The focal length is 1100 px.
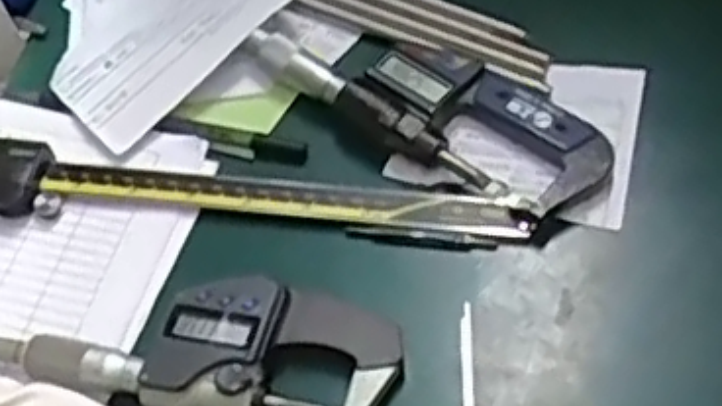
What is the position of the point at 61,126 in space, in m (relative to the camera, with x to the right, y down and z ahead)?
(-0.132, -0.034, 0.487)

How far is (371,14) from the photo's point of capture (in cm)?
50.2

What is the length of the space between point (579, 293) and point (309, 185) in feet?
0.39

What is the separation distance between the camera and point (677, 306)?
431mm

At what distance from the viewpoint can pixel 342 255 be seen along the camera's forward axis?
1.456 feet

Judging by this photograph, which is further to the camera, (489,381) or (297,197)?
(297,197)

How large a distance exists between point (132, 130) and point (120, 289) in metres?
0.07

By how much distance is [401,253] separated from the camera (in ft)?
1.44

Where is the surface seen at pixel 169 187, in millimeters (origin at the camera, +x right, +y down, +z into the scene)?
(-81, -7, 464)

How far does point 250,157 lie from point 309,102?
1.42 inches

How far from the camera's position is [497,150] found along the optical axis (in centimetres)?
46.0

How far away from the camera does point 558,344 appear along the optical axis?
417 mm

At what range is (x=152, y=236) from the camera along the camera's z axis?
18.03 inches

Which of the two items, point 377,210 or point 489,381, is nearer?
point 489,381

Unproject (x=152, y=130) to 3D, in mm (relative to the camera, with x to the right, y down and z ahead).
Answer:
(-92, -32, 484)

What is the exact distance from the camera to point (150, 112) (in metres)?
0.48

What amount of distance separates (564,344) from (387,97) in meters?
0.13

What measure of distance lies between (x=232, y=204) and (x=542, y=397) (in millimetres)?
151

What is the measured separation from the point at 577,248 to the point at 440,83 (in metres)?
0.09

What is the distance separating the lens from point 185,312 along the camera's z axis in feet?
1.36
